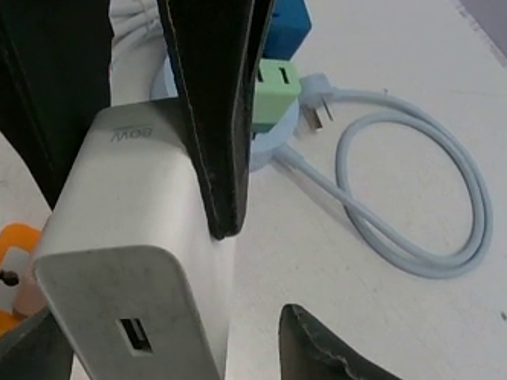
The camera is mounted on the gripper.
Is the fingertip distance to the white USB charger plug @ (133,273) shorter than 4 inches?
yep

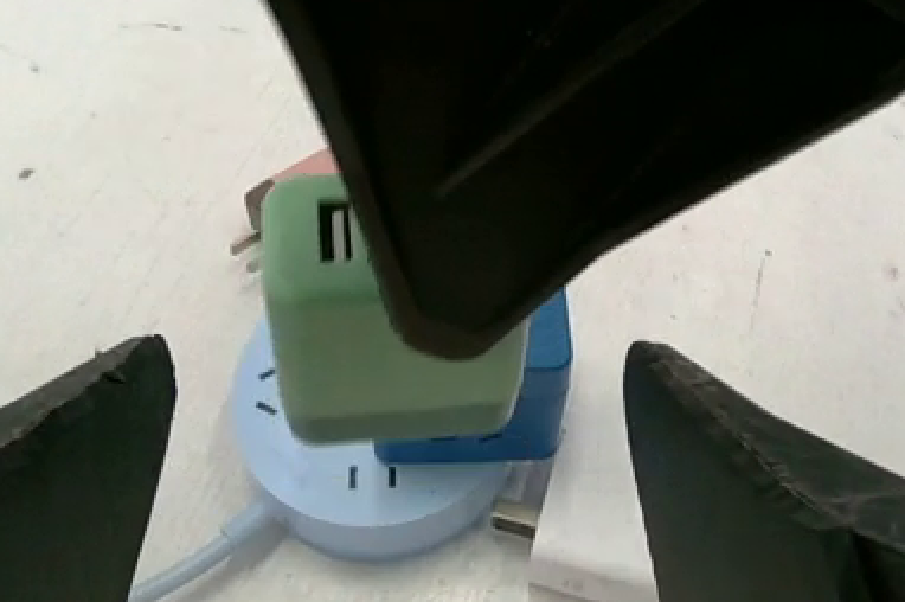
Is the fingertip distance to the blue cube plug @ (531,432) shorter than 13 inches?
yep

